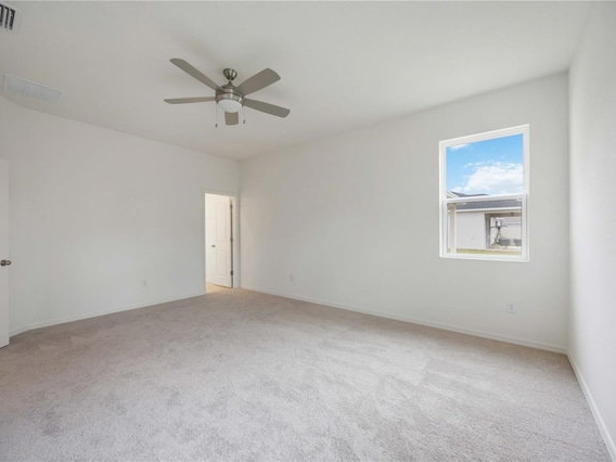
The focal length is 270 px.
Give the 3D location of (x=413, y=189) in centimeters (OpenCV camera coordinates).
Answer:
(143, -56, 367)

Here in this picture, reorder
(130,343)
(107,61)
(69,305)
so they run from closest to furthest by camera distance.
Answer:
(107,61) → (130,343) → (69,305)

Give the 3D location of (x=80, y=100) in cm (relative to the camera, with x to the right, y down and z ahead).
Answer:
(-267, -154, 322)

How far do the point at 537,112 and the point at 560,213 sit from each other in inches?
42.2

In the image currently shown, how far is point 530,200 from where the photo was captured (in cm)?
288

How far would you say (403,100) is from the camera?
328 centimetres

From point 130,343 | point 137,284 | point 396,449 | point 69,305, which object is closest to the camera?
point 396,449

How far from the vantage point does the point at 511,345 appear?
293 centimetres

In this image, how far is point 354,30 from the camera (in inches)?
84.1

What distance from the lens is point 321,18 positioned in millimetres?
2009

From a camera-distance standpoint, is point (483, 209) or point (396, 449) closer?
point (396, 449)

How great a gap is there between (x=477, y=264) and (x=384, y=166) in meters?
1.76

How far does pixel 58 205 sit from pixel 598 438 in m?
5.78

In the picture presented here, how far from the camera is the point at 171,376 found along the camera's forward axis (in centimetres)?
236

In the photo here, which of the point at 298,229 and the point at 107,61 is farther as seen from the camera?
the point at 298,229

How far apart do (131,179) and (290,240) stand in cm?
281

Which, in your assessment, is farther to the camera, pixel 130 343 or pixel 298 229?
pixel 298 229

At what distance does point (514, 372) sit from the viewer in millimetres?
2384

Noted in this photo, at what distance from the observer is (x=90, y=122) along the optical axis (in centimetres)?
388

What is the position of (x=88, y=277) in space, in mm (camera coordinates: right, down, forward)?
(-3199, 672, 4000)

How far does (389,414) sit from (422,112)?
344 centimetres

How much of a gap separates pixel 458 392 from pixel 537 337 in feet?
4.74

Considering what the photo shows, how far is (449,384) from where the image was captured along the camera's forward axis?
2.23 m
